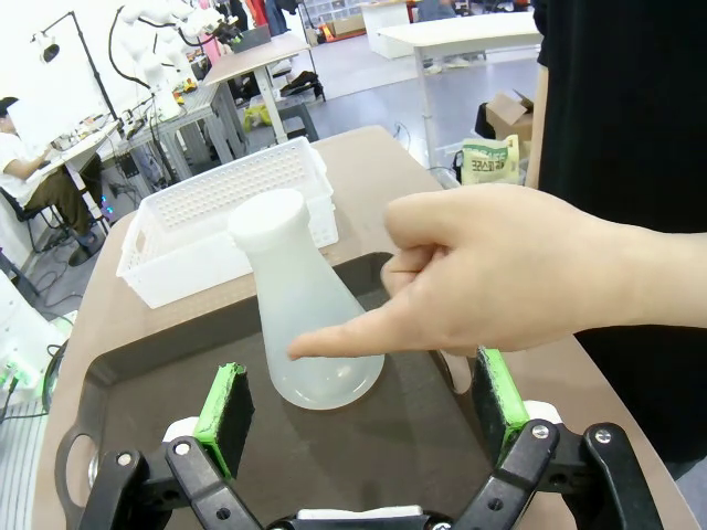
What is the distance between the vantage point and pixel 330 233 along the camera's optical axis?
48.6cm

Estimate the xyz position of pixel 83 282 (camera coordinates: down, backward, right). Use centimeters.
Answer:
(3.9, -231.4, -186.8)

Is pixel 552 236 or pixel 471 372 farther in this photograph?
pixel 471 372

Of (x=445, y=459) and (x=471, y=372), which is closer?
(x=445, y=459)

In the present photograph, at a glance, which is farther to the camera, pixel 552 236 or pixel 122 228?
pixel 122 228

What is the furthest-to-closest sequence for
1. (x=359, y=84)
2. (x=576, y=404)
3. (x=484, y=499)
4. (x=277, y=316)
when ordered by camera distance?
(x=359, y=84), (x=576, y=404), (x=277, y=316), (x=484, y=499)

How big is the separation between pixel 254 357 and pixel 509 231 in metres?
0.304

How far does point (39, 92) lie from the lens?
1.777 m

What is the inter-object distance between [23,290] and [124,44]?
189.8cm

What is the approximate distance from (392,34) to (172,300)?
178.9cm

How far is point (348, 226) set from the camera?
51.9 cm

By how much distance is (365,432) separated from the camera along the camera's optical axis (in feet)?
0.979

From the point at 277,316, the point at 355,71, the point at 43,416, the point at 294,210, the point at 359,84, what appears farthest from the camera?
the point at 355,71

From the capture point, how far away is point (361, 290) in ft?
1.364

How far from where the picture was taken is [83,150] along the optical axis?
179.5 centimetres

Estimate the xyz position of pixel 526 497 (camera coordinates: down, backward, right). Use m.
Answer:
(0.046, -0.068, 0.035)

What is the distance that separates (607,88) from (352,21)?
6.747 metres

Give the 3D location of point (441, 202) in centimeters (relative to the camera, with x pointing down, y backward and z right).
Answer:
(-3.0, -15.7, 3.5)

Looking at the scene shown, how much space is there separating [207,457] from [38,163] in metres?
2.713

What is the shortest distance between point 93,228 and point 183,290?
2.622 metres

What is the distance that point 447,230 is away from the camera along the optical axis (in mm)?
154

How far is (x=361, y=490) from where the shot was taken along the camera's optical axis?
26.3 cm

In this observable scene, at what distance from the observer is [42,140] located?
1.881 metres
